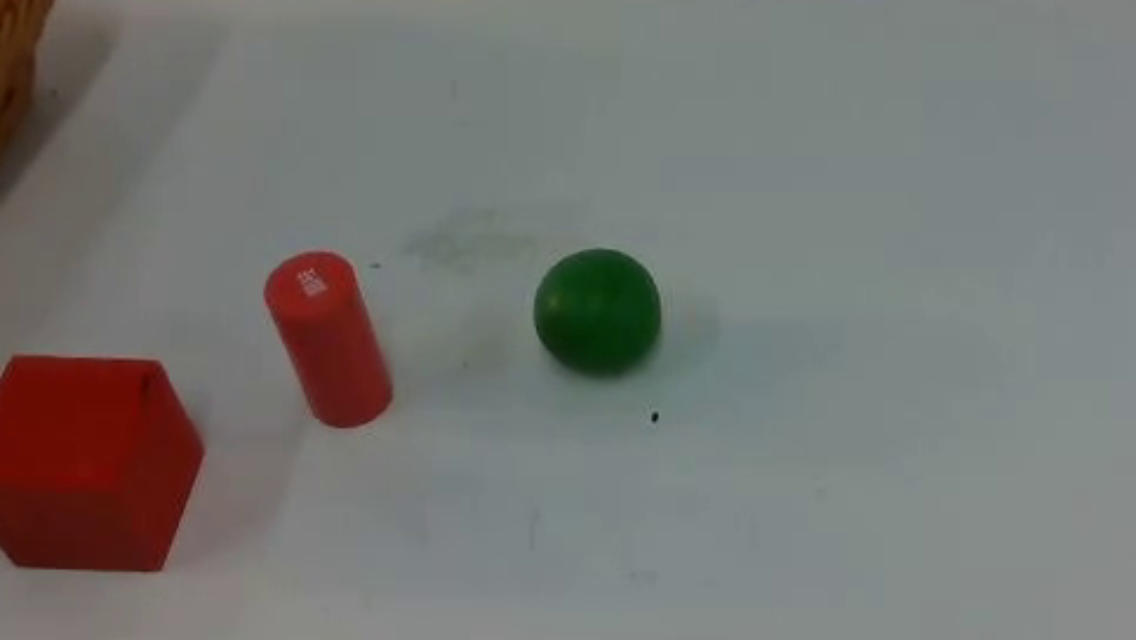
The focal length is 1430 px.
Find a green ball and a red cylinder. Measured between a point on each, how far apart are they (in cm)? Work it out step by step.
Green ball: at (598, 297), depth: about 48.2 cm
Red cylinder: at (311, 290), depth: about 45.5 cm
Difference across the image: about 8.9 cm
Depth difference = 48.2 - 45.5 = 2.7 cm
Distance = sqrt(difference across the image^2 + depth difference^2) = sqrt(8.9^2 + 2.7^2) = 9.3 cm
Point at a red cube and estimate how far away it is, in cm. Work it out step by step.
Pixel: (81, 460)
Opposite edges: (75, 569), (86, 359)
Span in pixels = sqrt((86 - 75)^2 + (569 - 359)^2) = 210 px
Real span: about 6.7 cm
Depth = focal length * real span / span in pixels = 1430 * 6.7 / 210 = 45.6 cm
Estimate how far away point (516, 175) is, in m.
0.578
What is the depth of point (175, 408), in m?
0.465
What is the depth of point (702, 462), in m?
0.481
